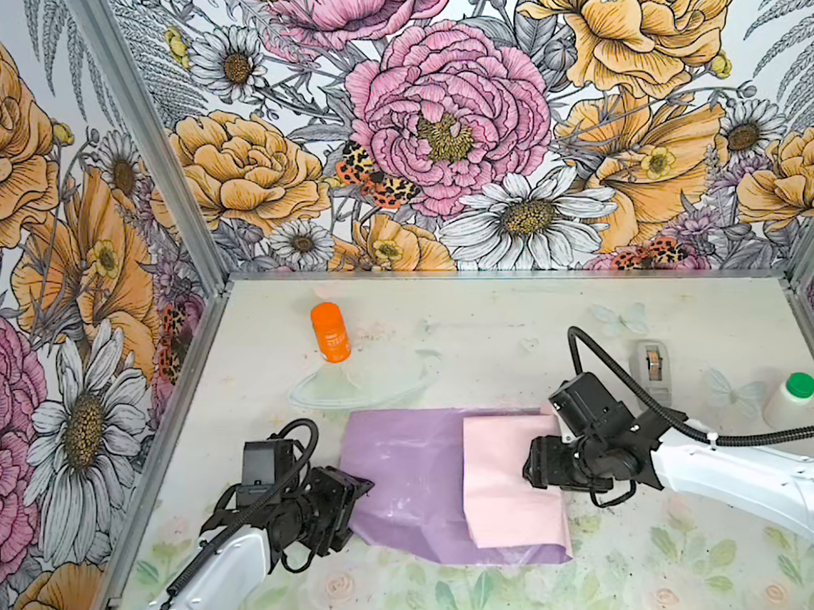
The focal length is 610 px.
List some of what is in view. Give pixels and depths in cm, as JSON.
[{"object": "white bottle green cap", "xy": [800, 386], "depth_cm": 94.3}]
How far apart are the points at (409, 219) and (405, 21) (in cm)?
37.3
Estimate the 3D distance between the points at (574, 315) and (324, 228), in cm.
52.3
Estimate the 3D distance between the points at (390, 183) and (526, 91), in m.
0.30
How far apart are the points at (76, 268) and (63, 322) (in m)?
0.08
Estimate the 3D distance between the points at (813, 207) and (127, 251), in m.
1.22
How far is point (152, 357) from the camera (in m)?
1.05
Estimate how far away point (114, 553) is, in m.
0.93
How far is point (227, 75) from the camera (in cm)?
96.8
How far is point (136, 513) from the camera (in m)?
0.97
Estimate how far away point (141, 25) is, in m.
0.91
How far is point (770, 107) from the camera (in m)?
1.02
